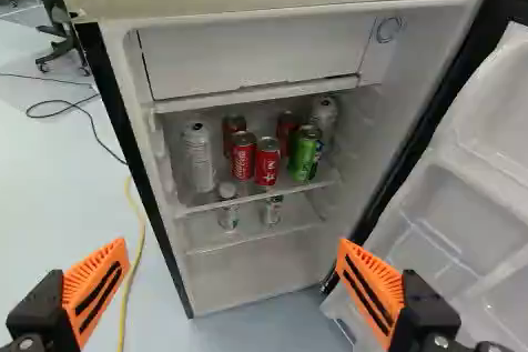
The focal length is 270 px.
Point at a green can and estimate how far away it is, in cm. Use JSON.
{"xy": [306, 146], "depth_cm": 54.7}
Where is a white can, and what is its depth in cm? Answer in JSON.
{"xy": [195, 134], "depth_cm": 49.5}
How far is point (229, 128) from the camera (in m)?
0.610
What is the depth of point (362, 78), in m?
0.446
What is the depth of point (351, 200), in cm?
61.9
